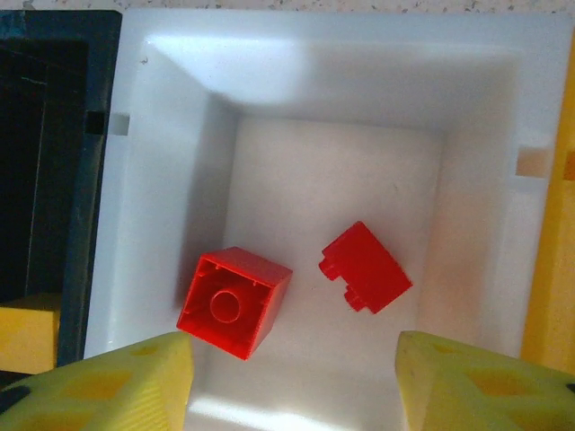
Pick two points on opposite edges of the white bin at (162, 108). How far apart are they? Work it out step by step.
Physical size ≈ 12.1 cm
Edges: (99, 219), (541, 224)
Size in pixels = √((541 - 99)² + (224 - 219)²) = 442 px
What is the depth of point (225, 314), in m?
0.14
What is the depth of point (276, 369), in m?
0.18
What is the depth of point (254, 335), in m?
0.14
